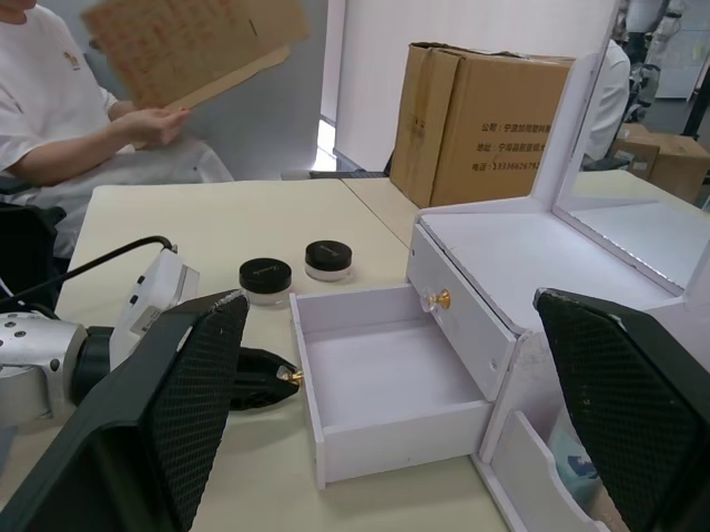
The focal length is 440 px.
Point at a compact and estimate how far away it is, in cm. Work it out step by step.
Location: (328, 259)
Opposite edges: (305, 261), (352, 261)
Size in pixels = 352 - 305 = 47 px
Physical size ~ 5.0 cm
Distance = focal length * physical size / size in pixels = 440 * 5.0 / 47 = 46.8 cm
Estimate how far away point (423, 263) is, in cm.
33.9
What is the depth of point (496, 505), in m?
0.263
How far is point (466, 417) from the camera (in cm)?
26.5
